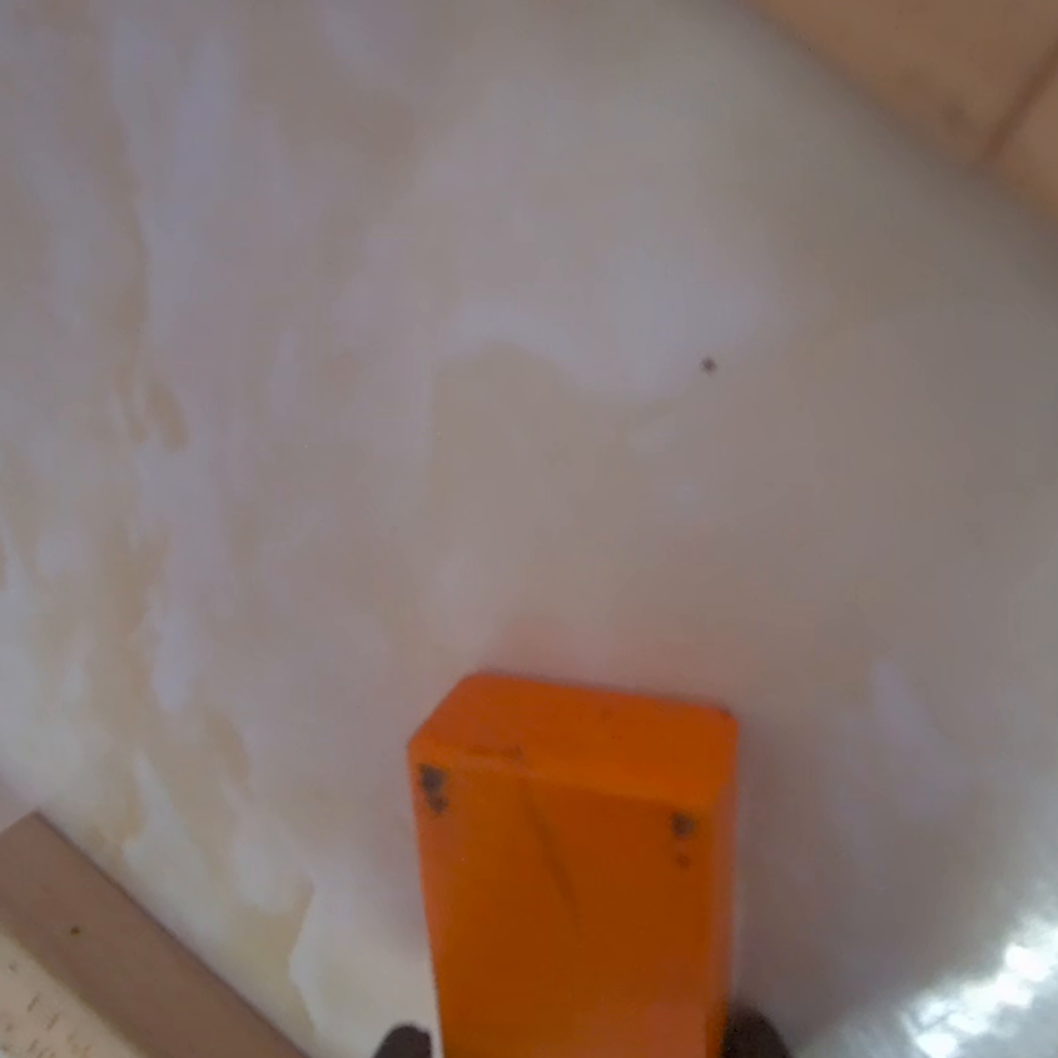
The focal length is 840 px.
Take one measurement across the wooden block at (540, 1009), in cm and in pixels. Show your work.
Actual size ≈ 2.8 cm
Endpoints: (439, 1007), (724, 1015)
Size in pixels = √((724 − 439)² + (1015 − 1007)²) = 285 px
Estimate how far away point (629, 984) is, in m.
0.078
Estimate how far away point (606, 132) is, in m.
0.067
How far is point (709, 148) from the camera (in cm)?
6.5
